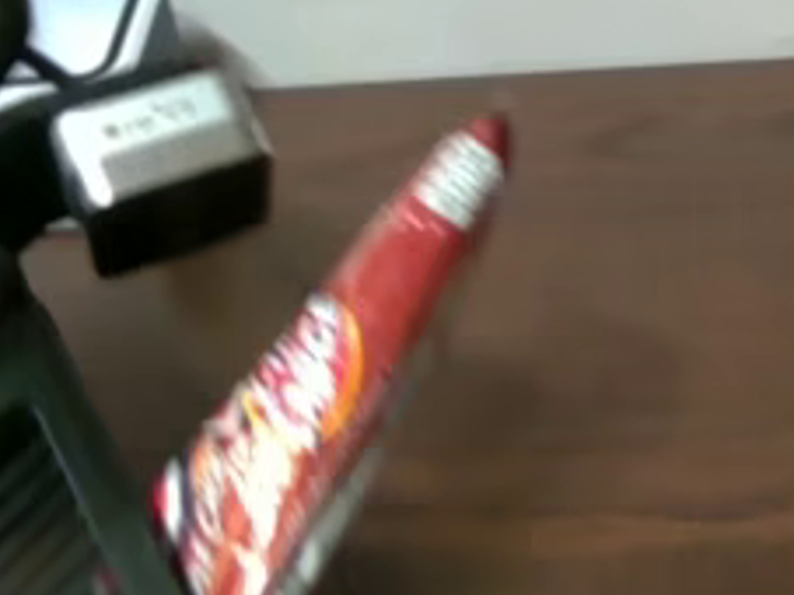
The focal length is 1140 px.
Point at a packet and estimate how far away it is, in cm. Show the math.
Position in the image: (292, 467)
Opposite edges: (206, 424), (354, 510)
Size in the image = √((354 − 206)² + (510 − 424)²) = 171 px
Actual size ≈ 3.4 cm
Depth = focal length × actual size ÷ size in the image = 1140 × 3.4 ÷ 171 = 22.7 cm
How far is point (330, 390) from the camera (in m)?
0.225
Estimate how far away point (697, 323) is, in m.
0.403
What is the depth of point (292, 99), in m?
0.606
